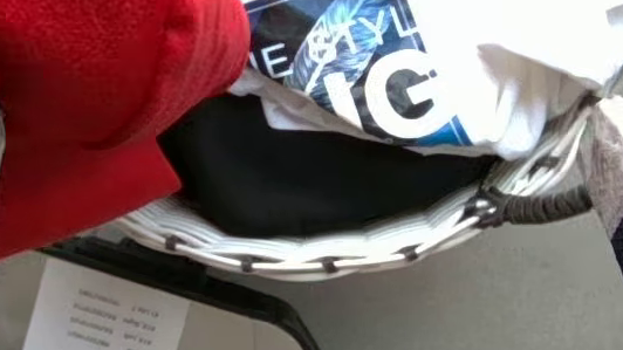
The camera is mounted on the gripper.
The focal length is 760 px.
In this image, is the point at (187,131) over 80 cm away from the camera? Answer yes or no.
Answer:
No.
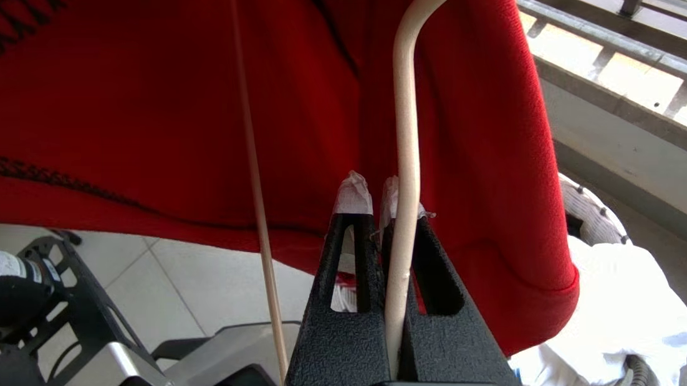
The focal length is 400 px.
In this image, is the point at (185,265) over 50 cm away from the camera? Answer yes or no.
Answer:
Yes.
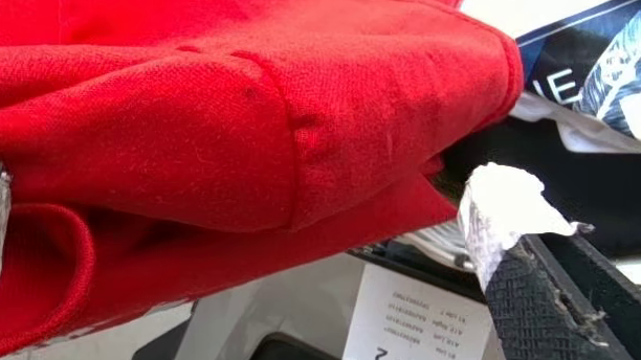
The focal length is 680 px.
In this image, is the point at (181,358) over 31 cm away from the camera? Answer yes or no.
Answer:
Yes.
